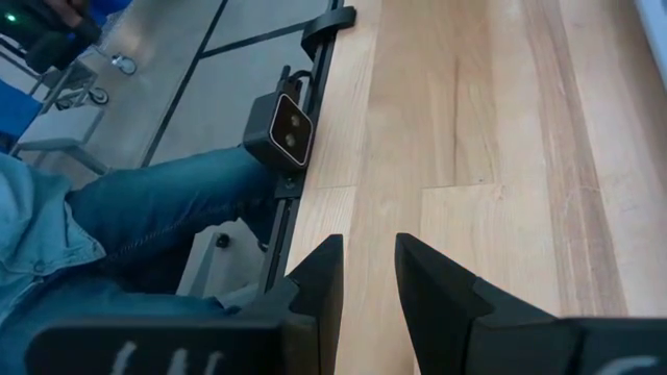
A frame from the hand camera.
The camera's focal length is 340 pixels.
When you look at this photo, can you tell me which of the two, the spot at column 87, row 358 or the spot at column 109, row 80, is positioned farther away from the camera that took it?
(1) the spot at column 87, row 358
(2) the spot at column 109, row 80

2

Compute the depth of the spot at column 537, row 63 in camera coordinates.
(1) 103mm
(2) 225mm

2

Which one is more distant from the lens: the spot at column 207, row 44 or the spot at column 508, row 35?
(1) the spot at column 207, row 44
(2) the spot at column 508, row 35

1

